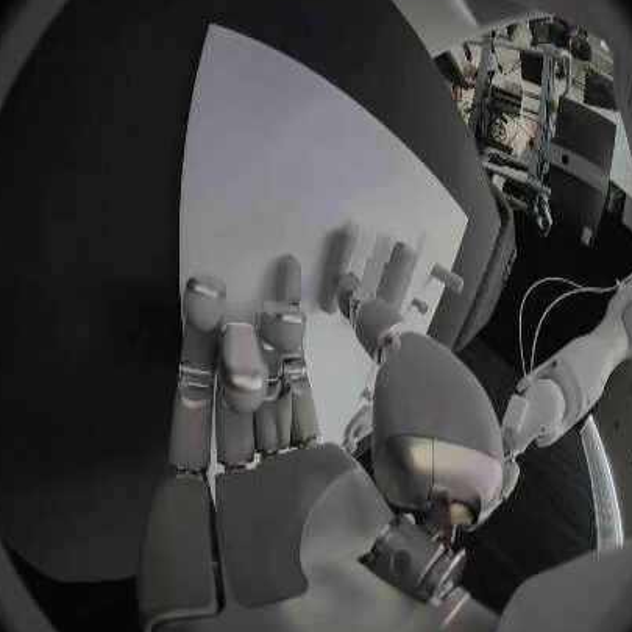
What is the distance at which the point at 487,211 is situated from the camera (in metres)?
0.350

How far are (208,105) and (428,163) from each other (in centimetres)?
19.9

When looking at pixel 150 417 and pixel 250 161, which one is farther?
pixel 150 417

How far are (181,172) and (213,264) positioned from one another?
0.042 m

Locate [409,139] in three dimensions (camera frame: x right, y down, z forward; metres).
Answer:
(0.081, -0.124, 0.149)

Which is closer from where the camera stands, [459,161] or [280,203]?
[280,203]

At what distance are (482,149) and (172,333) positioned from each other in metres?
1.388

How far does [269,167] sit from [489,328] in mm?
3718

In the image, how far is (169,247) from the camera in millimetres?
92

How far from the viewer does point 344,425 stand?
29.3 cm

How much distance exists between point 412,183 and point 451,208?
11.2cm

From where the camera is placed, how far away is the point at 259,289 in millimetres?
129

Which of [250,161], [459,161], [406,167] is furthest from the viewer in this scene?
[459,161]

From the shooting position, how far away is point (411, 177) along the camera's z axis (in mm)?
162

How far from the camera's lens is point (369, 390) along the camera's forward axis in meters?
0.293

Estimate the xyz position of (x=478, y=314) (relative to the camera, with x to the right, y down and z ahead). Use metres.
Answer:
(0.818, -0.011, 0.873)

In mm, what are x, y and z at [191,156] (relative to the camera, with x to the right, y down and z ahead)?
(-58, -59, 77)

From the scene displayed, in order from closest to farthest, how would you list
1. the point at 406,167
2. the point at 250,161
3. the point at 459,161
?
the point at 250,161 → the point at 406,167 → the point at 459,161

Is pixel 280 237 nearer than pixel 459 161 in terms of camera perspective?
Yes

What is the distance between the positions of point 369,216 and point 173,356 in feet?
0.526

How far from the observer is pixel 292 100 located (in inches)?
3.51

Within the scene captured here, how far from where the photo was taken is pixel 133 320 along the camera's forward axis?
9.2 centimetres

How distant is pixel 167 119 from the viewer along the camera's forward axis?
0.066 meters
